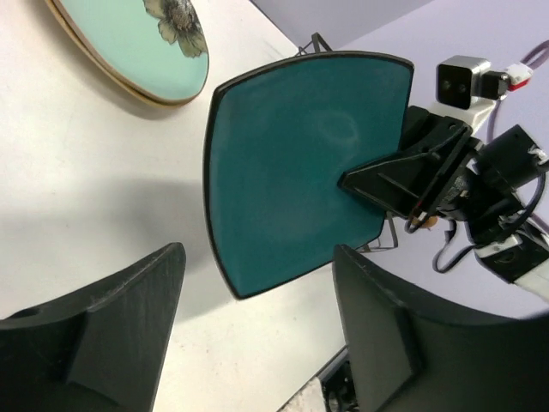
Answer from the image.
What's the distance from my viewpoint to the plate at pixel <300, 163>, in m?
Around 0.239 meters.
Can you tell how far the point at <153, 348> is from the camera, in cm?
Around 11.2 centimeters.
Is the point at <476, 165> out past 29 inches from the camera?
No.
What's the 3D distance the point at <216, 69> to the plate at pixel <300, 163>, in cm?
Around 31.0 centimeters.
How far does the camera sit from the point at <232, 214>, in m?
Around 0.223 meters.
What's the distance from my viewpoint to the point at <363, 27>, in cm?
Around 86.6 centimeters.
